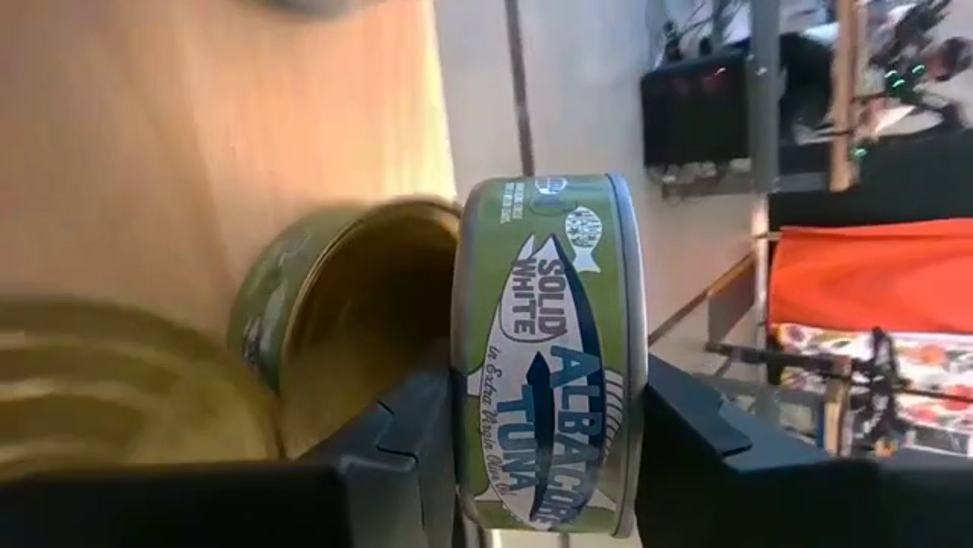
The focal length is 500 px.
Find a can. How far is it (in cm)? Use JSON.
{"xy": [339, 318], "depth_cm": 15.3}
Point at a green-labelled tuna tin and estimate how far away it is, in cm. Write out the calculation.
Location: (549, 286)
Endpoints: (452, 356), (646, 356)
Size in pixels = 646 - 452 = 194 px
Actual size: about 3.3 cm
Depth = focal length * actual size / size in pixels = 500 * 3.3 / 194 = 8.5 cm
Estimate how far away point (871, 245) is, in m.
3.720
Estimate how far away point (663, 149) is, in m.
2.514
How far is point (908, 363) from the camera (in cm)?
345.1
